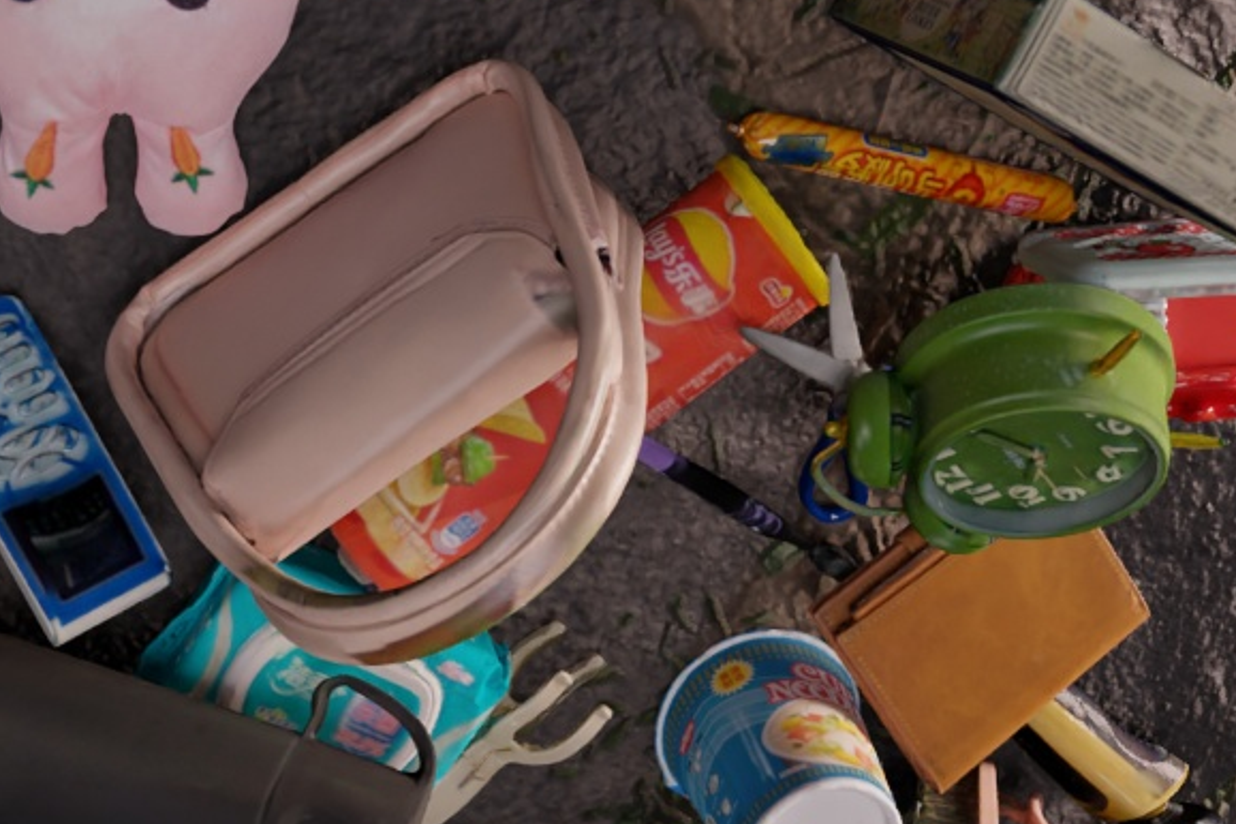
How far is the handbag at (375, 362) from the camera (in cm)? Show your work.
Edge pixels: (195, 538), (638, 228)
Real size across the line of sight ~ 18.6 cm
Apparent size = sqrt((638 - 195)**2 + (538 - 228)**2) = 541 px
Focal length ~ 1960 px
Distance = focal length * real size / apparent size = 1960 * 18.6 / 541 = 67.4 cm
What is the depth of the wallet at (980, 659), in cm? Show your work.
Edge pixels: (880, 722), (1104, 532)
Real size across the line of sight ~ 13.1 cm
Apparent size = sqrt((1104 - 880)**2 + (722 - 532)**2) = 294 px
Distance = focal length * real size / apparent size = 1960 * 13.1 / 294 = 87.3 cm
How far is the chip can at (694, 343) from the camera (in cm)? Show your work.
Edge pixels: (339, 554), (789, 217)
Real size across the line of sight ~ 22.3 cm
Apparent size = sqrt((789 - 339)**2 + (554 - 217)**2) = 562 px
Distance = focal length * real size / apparent size = 1960 * 22.3 / 562 = 77.8 cm
